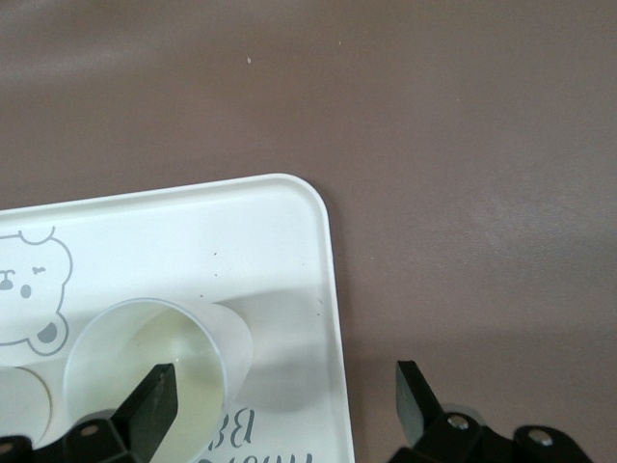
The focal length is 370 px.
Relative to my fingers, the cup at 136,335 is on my left.
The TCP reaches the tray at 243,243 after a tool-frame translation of 3.3 cm to the left, 4.3 cm up and 8.7 cm forward.
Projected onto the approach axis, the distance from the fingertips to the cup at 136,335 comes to 4.9 cm.
